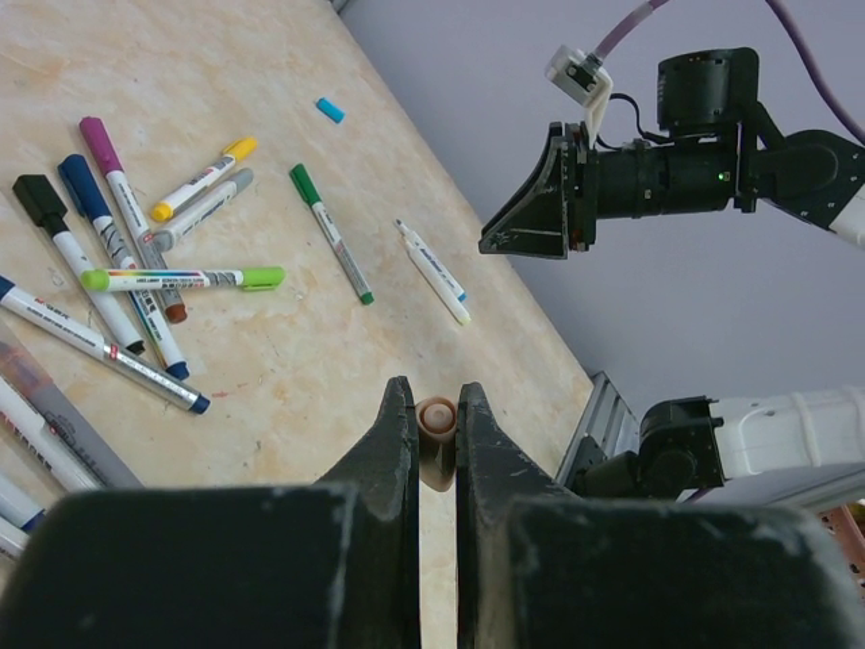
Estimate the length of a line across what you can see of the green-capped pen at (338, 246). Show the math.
Physical size ≈ 13.9 cm
Endpoints: (294, 168), (371, 303)
Apparent size = √((371 - 294)² + (303 - 168)²) = 155 px
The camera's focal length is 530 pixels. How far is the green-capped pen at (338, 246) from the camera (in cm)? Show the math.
Distance = focal length × physical size / apparent size = 530 × 13.9 / 155 = 47.5 cm
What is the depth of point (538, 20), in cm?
73.6
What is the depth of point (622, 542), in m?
0.032
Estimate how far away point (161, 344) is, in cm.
27.2
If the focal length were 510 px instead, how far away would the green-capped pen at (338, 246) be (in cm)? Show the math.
Distance = focal length × physical size / apparent size = 510 × 13.9 / 155 = 45.7 cm
